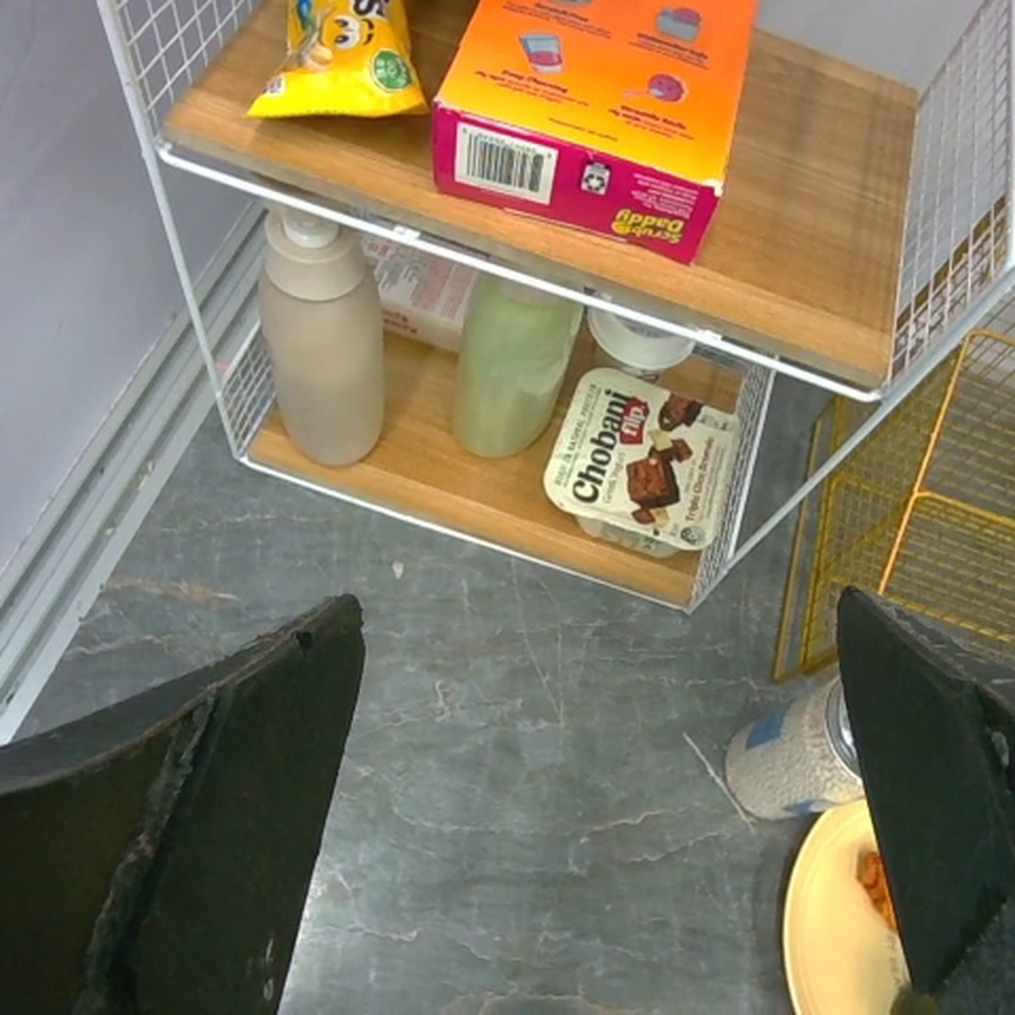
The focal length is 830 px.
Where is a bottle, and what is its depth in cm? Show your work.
Pixel: (316, 290)
Endpoints: (268, 339), (382, 335)
Apparent size = √((382 - 268)² + (339 - 335)²) = 114 px
Physical size ≈ 5.7 cm
Depth = focal length × physical size / apparent size = 830 × 5.7 / 114 = 41.5 cm
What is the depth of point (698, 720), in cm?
50.9
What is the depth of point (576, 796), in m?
0.47
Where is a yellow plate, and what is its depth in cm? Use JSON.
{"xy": [842, 956], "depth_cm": 46.2}
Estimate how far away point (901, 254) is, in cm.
35.7
